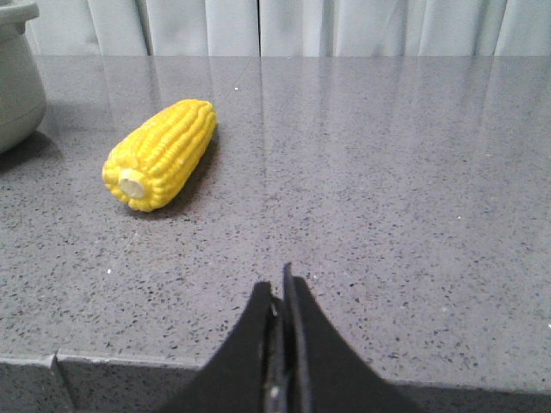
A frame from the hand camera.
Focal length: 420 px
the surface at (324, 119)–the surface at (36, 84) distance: 28 cm
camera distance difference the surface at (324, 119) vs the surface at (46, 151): 6 cm
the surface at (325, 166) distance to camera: 35 cm
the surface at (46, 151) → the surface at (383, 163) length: 30 cm
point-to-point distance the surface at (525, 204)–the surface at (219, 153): 24 cm
